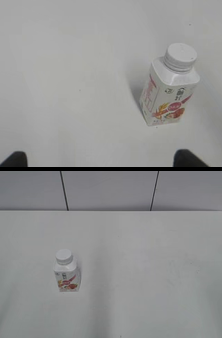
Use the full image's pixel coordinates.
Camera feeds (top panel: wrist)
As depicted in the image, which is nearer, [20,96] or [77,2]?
[20,96]

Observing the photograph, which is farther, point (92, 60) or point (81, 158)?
point (92, 60)

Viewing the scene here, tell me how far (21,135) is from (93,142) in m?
0.088

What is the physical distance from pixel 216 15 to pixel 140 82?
255mm

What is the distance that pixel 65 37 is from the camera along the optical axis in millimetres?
473

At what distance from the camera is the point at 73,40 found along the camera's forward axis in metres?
0.468

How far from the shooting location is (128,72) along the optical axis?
424 millimetres

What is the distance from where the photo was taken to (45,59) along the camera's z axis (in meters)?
0.430

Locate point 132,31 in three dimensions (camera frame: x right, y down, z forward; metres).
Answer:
(0.037, -0.091, 0.499)

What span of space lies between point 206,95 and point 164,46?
0.389 ft

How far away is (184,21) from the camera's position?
1.755 feet

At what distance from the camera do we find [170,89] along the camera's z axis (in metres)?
0.310

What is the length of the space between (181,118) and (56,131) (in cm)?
16.4

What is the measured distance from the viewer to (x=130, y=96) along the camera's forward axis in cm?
39.1

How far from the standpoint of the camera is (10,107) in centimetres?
35.9

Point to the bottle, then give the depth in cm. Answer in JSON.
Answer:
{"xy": [169, 94], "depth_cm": 31.7}

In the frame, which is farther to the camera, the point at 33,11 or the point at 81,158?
the point at 33,11

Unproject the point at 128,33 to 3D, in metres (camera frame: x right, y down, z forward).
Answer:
(0.030, -0.089, 0.495)
